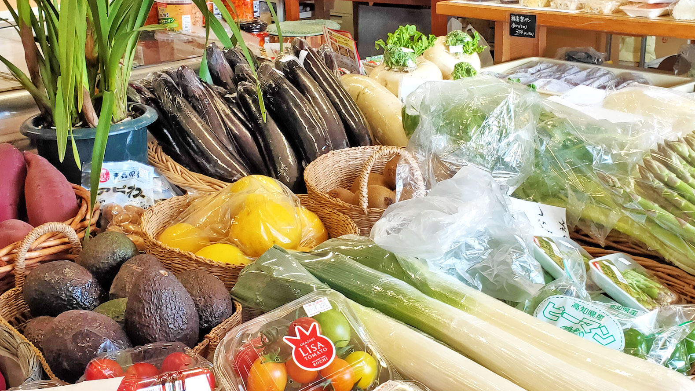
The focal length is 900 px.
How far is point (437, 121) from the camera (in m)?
1.493
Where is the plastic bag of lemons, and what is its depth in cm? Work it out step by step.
Position in the image: (246, 222)
Endpoints: (160, 234), (316, 216)
Span in pixels = √((316 − 160)² + (234 − 216)²) = 157 px
Physical span ≈ 22.2 cm
Depth = focal length × physical span ÷ span in pixels = 900 × 22.2 ÷ 157 = 127.3 cm
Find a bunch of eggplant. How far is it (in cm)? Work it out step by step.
Position in the image: (241, 119)
Endpoints: (131, 99), (365, 121)
Span in pixels = √((365 − 131)² + (121 − 99)²) = 235 px
Physical span ≈ 42.6 cm
Depth = focal length × physical span ÷ span in pixels = 900 × 42.6 ÷ 235 = 163.1 cm
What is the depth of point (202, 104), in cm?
159.7
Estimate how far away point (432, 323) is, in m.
1.055
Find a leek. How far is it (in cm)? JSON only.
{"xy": [499, 353], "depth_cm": 100.6}
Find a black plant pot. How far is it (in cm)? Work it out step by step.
Position in the image: (84, 138)
Endpoints: (34, 147), (147, 136)
Span in pixels = √((147 − 34)² + (147 − 136)²) = 114 px
Physical span ≈ 17.6 cm
Depth = focal length × physical span ÷ span in pixels = 900 × 17.6 ÷ 114 = 138.9 cm
